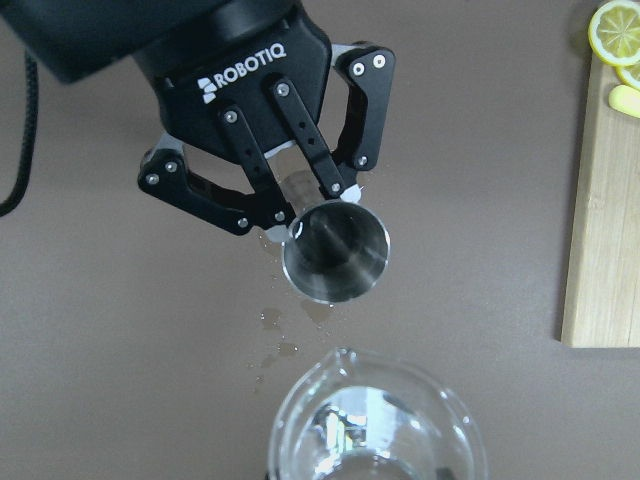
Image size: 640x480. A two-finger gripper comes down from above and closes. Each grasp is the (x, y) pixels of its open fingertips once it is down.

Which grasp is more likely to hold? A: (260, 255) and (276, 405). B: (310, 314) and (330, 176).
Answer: B

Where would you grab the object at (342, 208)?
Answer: [[279, 302], [375, 193]]

